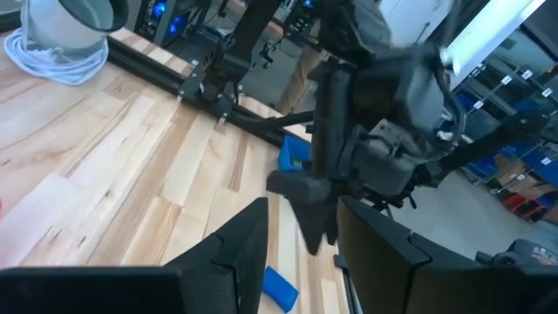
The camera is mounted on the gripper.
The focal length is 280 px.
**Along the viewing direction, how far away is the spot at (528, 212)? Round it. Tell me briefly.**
Around 4.42 meters.

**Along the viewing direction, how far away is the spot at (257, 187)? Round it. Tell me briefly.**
Around 0.58 meters.

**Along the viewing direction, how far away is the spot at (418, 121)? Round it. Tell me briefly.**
Around 0.25 meters.

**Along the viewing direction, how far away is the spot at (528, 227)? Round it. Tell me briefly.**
Around 4.83 meters.

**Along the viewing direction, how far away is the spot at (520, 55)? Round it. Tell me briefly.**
Around 4.01 meters.

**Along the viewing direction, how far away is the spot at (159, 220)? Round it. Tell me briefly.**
Around 0.41 meters.

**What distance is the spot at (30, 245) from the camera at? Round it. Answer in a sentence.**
It's 0.31 meters away.

